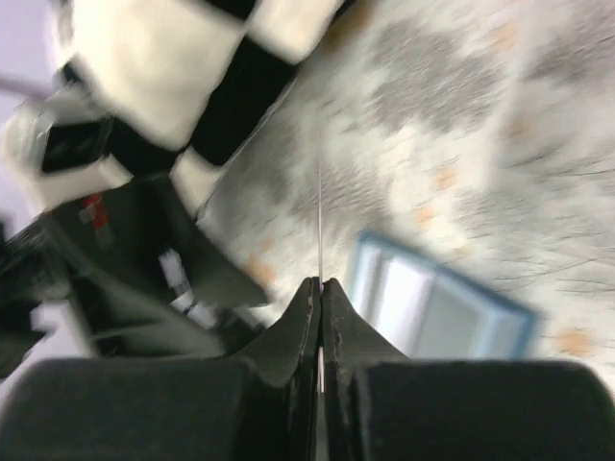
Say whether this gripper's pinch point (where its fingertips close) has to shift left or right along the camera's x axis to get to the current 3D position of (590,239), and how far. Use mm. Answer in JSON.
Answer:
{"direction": "right", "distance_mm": 150}

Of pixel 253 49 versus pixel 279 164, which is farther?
pixel 279 164

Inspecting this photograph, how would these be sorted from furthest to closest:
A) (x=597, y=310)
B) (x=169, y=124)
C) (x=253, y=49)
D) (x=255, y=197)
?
(x=255, y=197) → (x=169, y=124) → (x=253, y=49) → (x=597, y=310)

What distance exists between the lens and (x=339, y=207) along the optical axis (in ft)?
1.288

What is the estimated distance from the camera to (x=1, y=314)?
0.297 meters

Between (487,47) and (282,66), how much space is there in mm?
161

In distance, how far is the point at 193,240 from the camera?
0.289 metres

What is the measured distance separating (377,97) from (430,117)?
0.059m

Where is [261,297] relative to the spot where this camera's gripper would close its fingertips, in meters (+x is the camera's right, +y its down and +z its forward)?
(-0.036, 0.025, 0.131)

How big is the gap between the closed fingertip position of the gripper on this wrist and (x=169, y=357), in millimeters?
146

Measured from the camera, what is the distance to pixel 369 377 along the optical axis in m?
0.034

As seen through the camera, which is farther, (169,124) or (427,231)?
(169,124)

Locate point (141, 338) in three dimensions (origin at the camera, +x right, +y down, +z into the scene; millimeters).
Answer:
(-98, 64, 249)

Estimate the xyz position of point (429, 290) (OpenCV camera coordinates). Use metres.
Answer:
(0.089, 0.044, 0.299)

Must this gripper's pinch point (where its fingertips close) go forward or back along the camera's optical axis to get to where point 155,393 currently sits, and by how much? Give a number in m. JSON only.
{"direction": "back", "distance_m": 0.116}

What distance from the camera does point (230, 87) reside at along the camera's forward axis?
1.205 feet

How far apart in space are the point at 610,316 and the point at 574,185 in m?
0.074

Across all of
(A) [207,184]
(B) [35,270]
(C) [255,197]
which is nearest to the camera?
(B) [35,270]

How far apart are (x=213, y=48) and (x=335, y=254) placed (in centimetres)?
20.9

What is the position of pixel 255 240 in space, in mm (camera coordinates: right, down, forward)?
(-66, 13, 531)

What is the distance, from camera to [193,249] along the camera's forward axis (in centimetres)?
29.0

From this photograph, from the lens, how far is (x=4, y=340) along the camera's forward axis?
0.994 ft

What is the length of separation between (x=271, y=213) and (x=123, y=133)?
0.176m

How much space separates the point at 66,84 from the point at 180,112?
12.3 centimetres

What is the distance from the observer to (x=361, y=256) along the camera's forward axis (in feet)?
1.222

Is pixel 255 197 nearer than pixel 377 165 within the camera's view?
No

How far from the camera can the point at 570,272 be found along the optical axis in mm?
230
